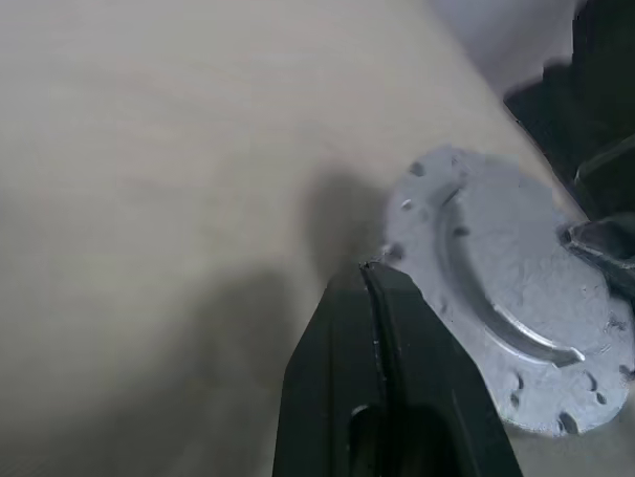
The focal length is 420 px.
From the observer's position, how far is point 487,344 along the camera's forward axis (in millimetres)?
110

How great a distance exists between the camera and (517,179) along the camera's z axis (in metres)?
0.148

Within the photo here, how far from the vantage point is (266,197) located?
0.502 feet

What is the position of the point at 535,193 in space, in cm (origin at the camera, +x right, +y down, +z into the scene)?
(7.8, -1.6, 14.7)

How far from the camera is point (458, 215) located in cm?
12.7

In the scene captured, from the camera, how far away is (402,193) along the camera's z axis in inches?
5.18

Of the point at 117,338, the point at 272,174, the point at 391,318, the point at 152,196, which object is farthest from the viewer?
the point at 272,174

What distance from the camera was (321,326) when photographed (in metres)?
0.072

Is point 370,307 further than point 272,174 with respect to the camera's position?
No

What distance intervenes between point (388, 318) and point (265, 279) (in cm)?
6.7

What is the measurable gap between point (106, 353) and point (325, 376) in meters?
0.058

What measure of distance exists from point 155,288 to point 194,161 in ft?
0.169

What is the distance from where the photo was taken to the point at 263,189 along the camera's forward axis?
154 millimetres

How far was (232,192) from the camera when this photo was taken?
14.4 cm

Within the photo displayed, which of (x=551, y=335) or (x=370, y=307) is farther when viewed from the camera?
(x=551, y=335)

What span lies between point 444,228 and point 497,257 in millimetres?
17

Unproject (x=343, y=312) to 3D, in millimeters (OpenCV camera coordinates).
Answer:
(4, 13, 72)

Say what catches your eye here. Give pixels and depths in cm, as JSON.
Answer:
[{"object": "dull grey lid", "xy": [506, 302], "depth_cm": 11.3}]
